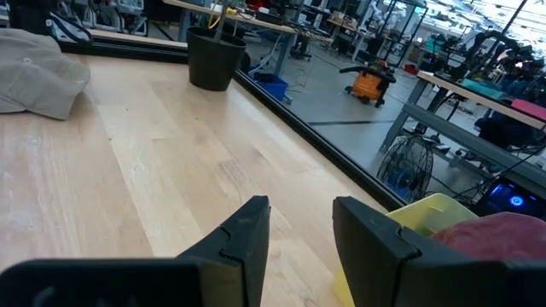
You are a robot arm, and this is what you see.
To set a sponge in the same half of the image as the part of the yellow bin near (437, 212), should the robot put it in the left or right half?
right
Which way, left or right, is the wrong direction to pan the camera to centre the yellow bin near (437, 212)?
left
